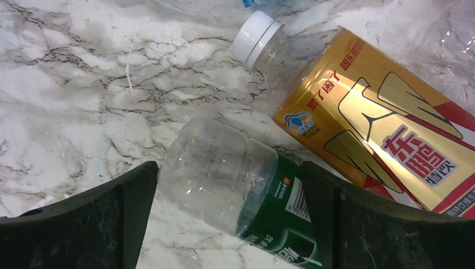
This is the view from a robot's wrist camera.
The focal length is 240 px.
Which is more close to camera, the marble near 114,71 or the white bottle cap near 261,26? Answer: The white bottle cap
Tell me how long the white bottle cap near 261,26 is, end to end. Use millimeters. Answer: 28 mm
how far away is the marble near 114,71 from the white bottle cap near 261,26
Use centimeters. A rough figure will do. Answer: 13 cm
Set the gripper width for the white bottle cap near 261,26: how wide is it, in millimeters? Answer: 16 mm
